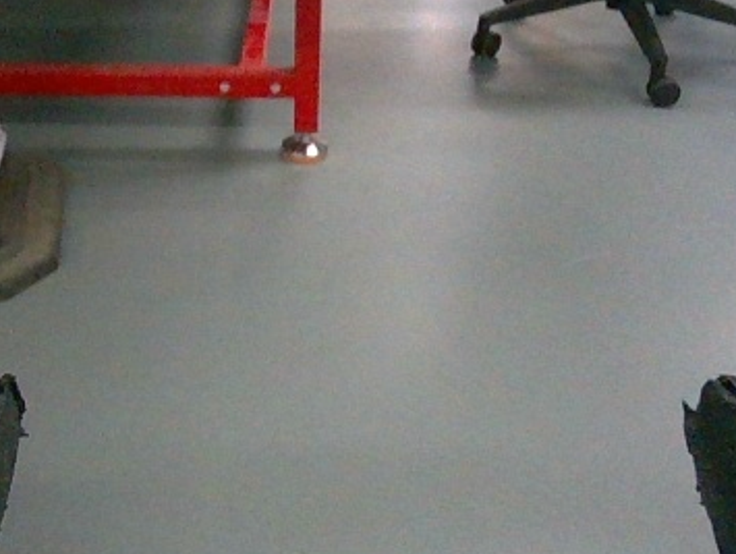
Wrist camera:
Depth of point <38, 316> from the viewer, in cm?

Approximately 99.1 cm

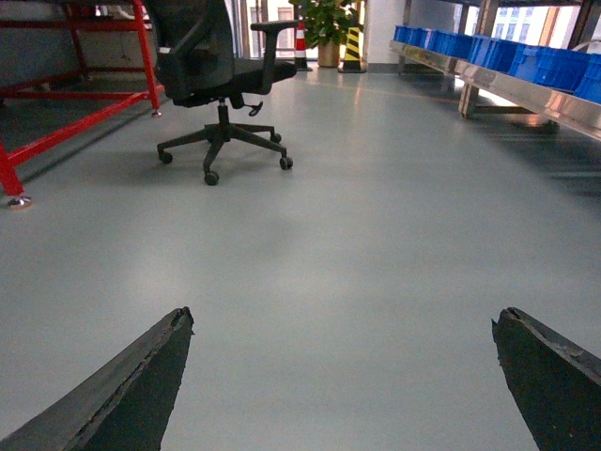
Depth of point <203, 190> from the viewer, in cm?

Approximately 155.9 cm

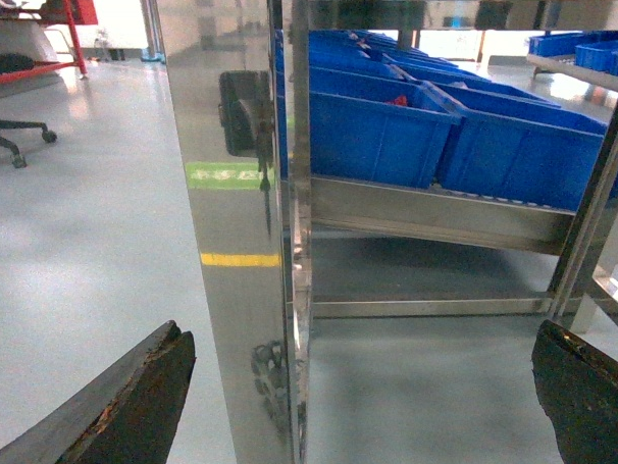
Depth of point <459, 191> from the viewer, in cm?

Approximately 88.0 cm

